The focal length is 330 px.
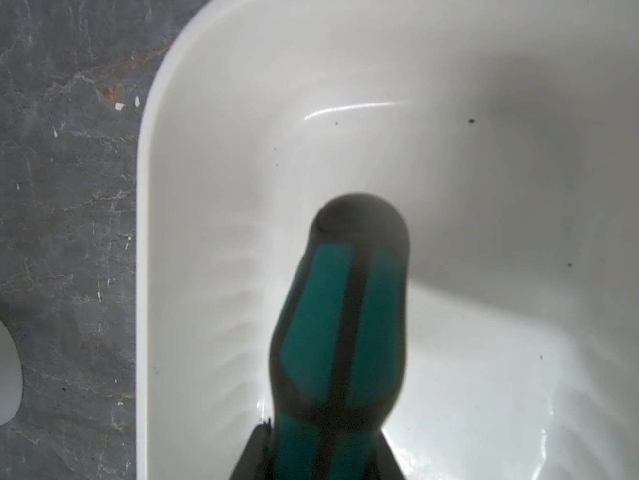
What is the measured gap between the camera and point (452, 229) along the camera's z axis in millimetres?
135

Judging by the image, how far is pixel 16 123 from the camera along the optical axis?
0.762ft

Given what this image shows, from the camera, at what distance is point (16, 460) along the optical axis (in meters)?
0.27

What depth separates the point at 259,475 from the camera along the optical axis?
71mm

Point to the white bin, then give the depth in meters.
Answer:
(145,214), 0.110 meters

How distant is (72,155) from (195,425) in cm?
18.0

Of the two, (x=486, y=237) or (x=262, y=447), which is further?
(x=486, y=237)

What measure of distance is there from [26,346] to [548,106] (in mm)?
349

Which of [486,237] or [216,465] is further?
[216,465]

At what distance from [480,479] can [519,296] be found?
80 mm

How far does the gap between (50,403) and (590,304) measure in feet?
1.11

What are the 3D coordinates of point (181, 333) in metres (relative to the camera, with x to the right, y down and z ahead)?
(-0.053, 0.034, 0.127)

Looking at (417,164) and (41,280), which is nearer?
(417,164)

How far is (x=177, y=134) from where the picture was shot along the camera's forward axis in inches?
4.36

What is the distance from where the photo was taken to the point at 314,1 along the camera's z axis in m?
0.09

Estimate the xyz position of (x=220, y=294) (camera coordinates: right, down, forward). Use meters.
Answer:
(-0.043, 0.022, 0.142)

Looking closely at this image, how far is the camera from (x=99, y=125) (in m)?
0.21

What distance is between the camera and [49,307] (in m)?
0.23

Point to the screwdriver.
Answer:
(344, 326)
